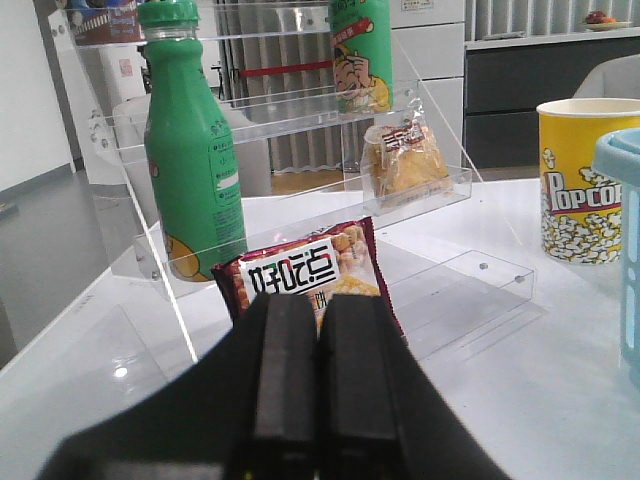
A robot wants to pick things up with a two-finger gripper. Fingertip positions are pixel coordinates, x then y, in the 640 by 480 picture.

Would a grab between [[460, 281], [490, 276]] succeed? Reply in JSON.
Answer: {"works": false, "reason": "misses"}

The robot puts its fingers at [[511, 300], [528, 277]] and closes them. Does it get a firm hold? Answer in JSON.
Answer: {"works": true}

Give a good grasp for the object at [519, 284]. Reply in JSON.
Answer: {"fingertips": [[507, 291], [541, 287]]}

